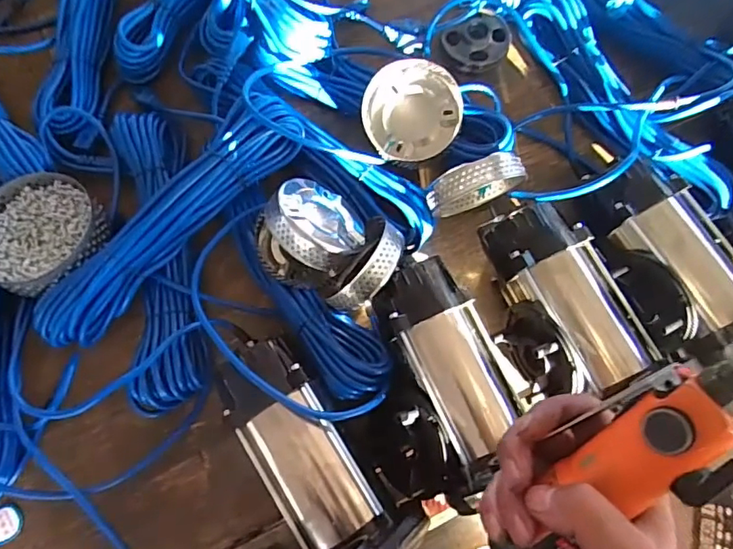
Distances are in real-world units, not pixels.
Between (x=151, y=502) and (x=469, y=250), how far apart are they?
44.5cm

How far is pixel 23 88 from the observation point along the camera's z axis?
2.467 ft

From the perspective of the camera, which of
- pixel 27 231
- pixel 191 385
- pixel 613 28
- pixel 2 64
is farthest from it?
pixel 2 64

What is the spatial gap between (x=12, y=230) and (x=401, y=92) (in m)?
0.471

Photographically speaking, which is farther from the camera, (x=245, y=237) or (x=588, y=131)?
(x=588, y=131)

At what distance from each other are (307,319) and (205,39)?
394 mm

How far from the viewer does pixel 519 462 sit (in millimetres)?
257

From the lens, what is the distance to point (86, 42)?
2.251 feet

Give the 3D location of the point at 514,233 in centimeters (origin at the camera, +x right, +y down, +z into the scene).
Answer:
(14.9, -4.1, 52.5)

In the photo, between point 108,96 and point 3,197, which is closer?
point 3,197

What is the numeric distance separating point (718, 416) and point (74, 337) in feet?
1.809

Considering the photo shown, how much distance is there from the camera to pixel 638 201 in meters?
0.542

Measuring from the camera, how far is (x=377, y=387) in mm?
524

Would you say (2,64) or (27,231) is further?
(2,64)

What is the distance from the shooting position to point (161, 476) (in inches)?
22.00

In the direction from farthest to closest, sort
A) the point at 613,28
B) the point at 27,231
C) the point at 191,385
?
the point at 613,28
the point at 27,231
the point at 191,385

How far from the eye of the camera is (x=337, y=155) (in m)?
0.605

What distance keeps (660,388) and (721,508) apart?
4.193ft

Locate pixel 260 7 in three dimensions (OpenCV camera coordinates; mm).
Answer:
(-126, -317, 622)

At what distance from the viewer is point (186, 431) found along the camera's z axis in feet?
1.860

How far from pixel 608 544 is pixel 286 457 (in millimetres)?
324

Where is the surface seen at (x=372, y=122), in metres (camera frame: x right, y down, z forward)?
(0.007, -0.174, 0.596)

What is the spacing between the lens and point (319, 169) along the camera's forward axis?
0.610 metres
